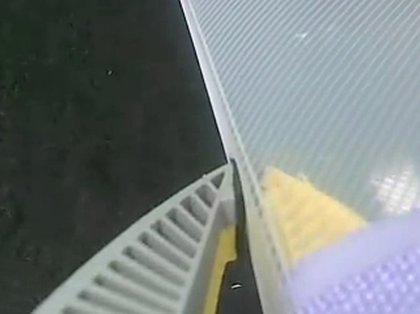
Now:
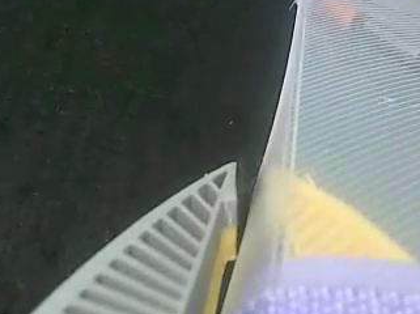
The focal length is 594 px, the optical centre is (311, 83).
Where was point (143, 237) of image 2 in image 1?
on the gripper
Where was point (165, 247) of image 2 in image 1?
on the gripper
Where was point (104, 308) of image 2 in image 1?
on the gripper
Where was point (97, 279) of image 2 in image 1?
on the gripper
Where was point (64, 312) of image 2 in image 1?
on the gripper
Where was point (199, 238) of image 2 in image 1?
on the gripper
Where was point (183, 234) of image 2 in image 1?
on the gripper
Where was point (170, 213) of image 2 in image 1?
on the gripper
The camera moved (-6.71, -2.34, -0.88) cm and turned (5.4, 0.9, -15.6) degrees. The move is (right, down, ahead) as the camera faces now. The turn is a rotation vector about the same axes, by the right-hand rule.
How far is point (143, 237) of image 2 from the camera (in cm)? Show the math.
Same point in image 1: it moves with the camera, so can't triangulate
Depth ≈ 10.5 cm
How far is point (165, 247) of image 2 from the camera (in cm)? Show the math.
Same point in image 1: it moves with the camera, so can't triangulate
Depth ≈ 10.2 cm
